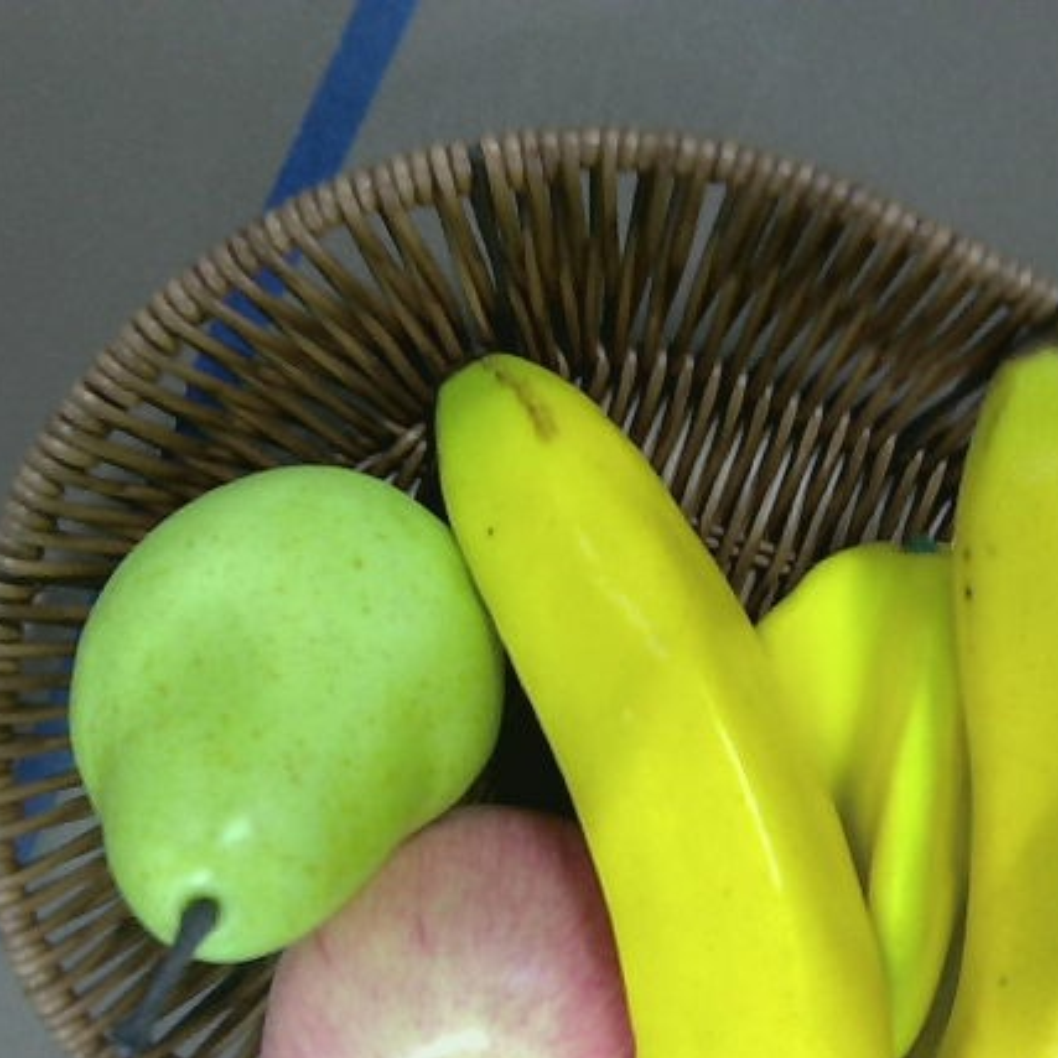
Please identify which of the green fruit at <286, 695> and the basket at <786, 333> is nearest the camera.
The green fruit.

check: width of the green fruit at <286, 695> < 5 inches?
Yes.

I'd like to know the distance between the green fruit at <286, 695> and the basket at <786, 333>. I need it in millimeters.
115 millimeters.

